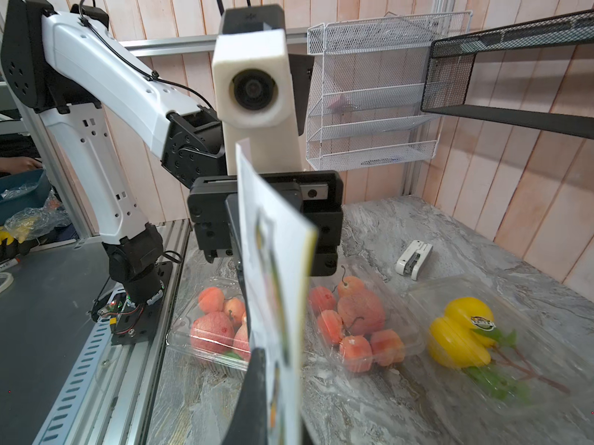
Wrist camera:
[INFO] deeper object, the spot at pixel (423, 19) vs the spot at pixel (359, 215): The spot at pixel (359, 215).
[INFO] the spot at pixel (174, 419) depth (from camera): 12 inches.
[INFO] estimated depth of the spot at pixel (420, 49): 25 inches.
[INFO] distance camera to the spot at pixel (393, 257): 23 inches.
[INFO] camera range to the spot at pixel (74, 216): 25 inches.
[INFO] distance from the spot at pixel (393, 257) to the spot at pixel (124, 208): 21 inches.
